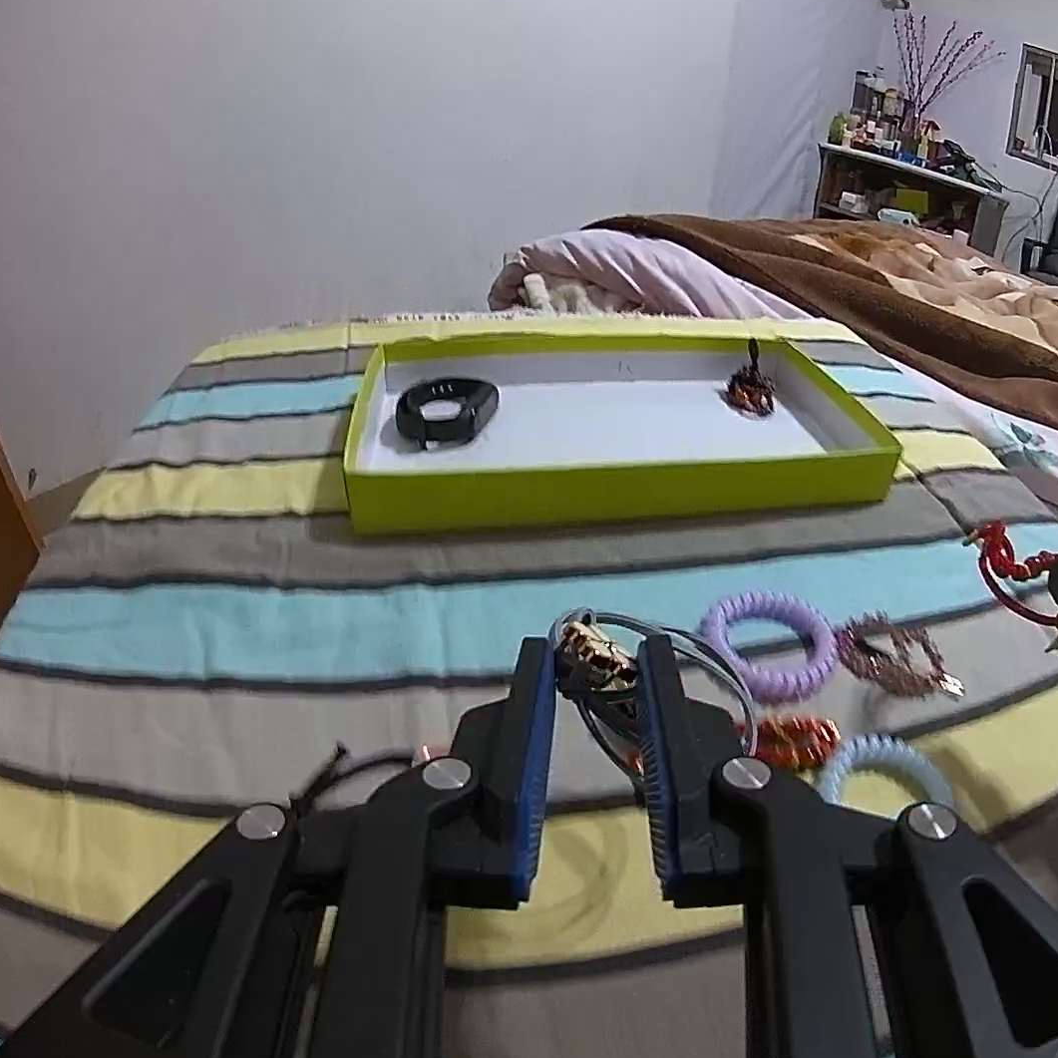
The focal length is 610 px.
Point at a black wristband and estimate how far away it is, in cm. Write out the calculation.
Position in the image: (477, 398)
Endpoints: (395, 417), (496, 404)
Size in pixels = √((496 - 395)² + (417 - 404)²) = 102 px
Real size ≈ 5.7 cm
Distance = focal length · real size / size in pixels = 610 · 5.7 / 102 = 34.1 cm
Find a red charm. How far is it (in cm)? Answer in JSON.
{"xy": [997, 559], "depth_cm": 17.4}
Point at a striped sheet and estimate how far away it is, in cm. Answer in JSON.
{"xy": [193, 640], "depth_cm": 20.0}
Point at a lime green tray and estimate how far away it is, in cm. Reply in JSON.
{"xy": [603, 429], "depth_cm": 34.9}
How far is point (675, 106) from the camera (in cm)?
152.2
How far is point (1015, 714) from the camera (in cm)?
19.7
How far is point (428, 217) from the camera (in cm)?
125.4
